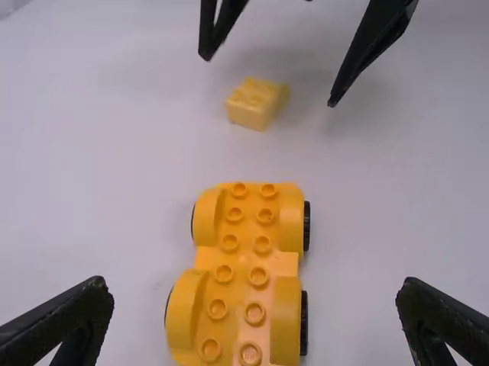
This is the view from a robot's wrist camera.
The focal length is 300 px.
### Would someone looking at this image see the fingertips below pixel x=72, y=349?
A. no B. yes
A. no

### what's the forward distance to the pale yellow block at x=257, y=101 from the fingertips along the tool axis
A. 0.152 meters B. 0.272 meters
A. 0.152 meters

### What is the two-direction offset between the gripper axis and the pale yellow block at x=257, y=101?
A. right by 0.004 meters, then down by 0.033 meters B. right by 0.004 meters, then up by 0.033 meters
B. right by 0.004 meters, then up by 0.033 meters

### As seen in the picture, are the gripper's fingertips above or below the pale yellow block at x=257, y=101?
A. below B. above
A. below

